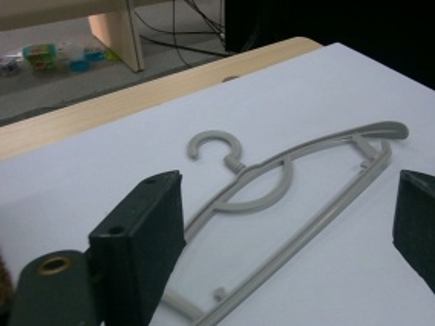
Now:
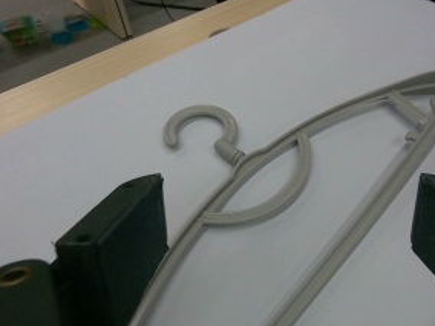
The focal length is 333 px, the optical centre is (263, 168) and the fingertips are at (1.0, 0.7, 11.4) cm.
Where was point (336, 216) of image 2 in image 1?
[306, 212]
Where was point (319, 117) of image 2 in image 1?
[301, 145]
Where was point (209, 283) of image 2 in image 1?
[215, 248]
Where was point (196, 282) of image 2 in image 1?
[206, 246]
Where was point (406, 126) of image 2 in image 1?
[362, 157]
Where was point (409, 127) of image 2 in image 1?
[363, 158]
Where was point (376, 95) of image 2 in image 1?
[343, 135]
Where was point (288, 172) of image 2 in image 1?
[276, 181]
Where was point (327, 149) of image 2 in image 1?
[304, 168]
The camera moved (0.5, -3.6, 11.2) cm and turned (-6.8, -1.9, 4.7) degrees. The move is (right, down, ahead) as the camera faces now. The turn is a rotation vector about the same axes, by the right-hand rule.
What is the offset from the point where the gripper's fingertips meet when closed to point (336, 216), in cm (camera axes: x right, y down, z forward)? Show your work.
Match in image 1: (306, 212)
Lens distortion: small
Without the rotation = (306, 212) rotated by (6.8, 1.9, -4.7) degrees = (319, 168)
Shift in y = 168 - 216 = -48 px
Pixels from centre = 168 - 168 = 0 px
Depth = (focal length × move down - pixels from centre × move ahead) / shift = (333 × (-3.6) - 0 × 11.2) / (-48) = (-1198.8 - 0) / (-48) = -1198.8 / (-48) = 25.0 cm
Right of the camera = (x - centre x) × depth / focal length = (336 - 263) × 25.0 / 333 = 5.5 cm
Down from the camera = (y - centre y) × depth / focal length = (216 - 168) × 25.0 / 333 = 3.6 cm
From the fingertips = (right, down, depth) - fingertips = (5.5, 3.6, 25.0) - (1.0, 0.7, 11.4) = (4.5, 2.9, 13.6) cm
Between the fingers? no
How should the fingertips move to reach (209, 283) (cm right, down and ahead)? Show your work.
Match in image 1: (215, 248)
Lens distortion: small
Without the rotation = (215, 248) rotated by (6.8, 1.9, -4.7) degrees = (232, 210)
Shift in y = 210 - 283 = -73 px
Pixels from centre = 210 - 168 = 42 px
Depth = (focal length × move down - pixels from centre × move ahead) / shift = (333 × (-3.6) - 42 × 11.2) / (-73) = (-1198.8 - 470.4) / (-73) = -1669.2 / (-73) = 22.9 cm
Right of the camera = (x - centre x) × depth / focal length = (209 - 263) × 22.9 / 333 = -3.7 cm
Down from the camera = (y - centre y) × depth / focal length = (283 - 168) × 22.9 / 333 = 7.9 cm
From the fingertips = (right, down, depth) - fingertips = (-3.7, 7.9, 22.9) - (1.0, 0.7, 11.4) = (-4.7, 7.2, 11.5) cm
Between the fingers? no
